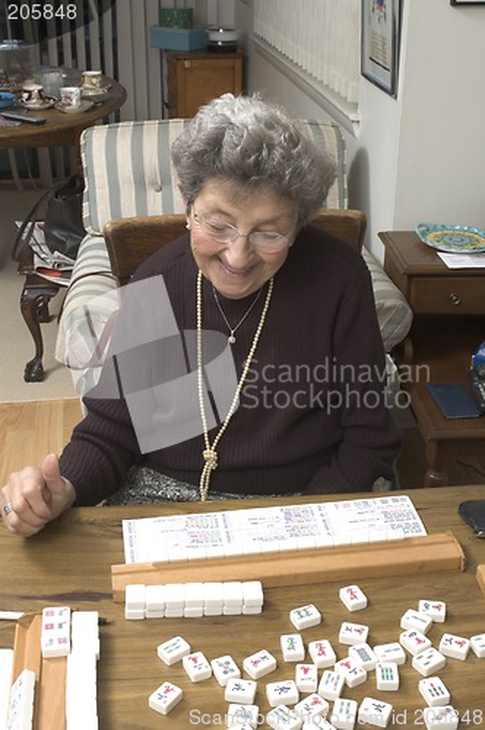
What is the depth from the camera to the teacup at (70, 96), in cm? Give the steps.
Edge pixels: (70, 86), (70, 108)
True size parallel to the image plane ≈ 10.0 cm
Apparent size = 108 - 86 = 22 px
Focal length ≈ 900 px
Distance = focal length * true size / apparent size = 900 * 10.0 / 22 = 409.1 cm
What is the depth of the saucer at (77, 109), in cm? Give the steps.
Edge pixels: (54, 107), (94, 104)
True size parallel to the image plane ≈ 17.7 cm
Apparent size = sqrt((94 - 54)^2 + (107 - 104)^2) = 40 px
Distance = focal length * true size / apparent size = 900 * 17.7 / 40 = 398.2 cm
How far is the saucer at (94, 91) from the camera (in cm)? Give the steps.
Edge pixels: (81, 93), (108, 91)
True size parallel to the image plane ≈ 12.5 cm
Apparent size = sqrt((108 - 81)^2 + (93 - 91)^2) = 27 px
Distance = focal length * true size / apparent size = 900 * 12.5 / 27 = 416.7 cm
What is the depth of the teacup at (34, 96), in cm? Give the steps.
Edge pixels: (30, 83), (30, 107)
True size parallel to the image plane ≈ 11.0 cm
Apparent size = 107 - 83 = 24 px
Distance = focal length * true size / apparent size = 900 * 11.0 / 24 = 412.5 cm
